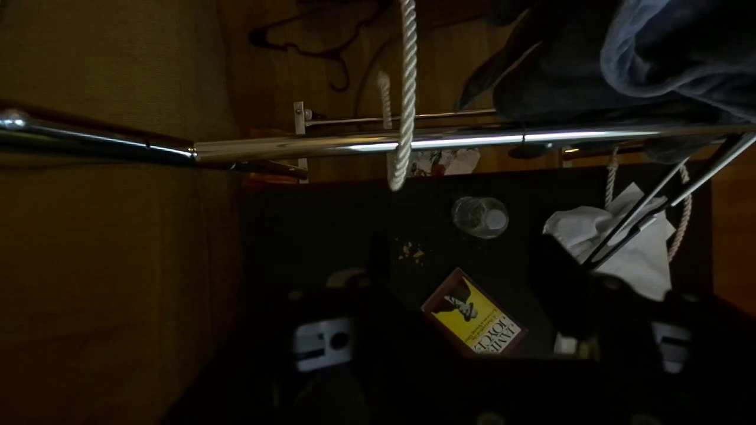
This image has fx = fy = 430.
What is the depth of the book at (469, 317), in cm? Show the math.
True size ~ 18.6 cm
Endpoints: (438, 288), (506, 351)
Apparent size = sqrt((506 - 438)**2 + (351 - 288)**2) = 93 px
Distance = focal length * true size / apparent size = 430 * 18.6 / 93 = 86.0 cm
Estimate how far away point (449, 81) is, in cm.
128.9
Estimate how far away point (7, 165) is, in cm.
76.6
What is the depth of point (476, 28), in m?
1.27
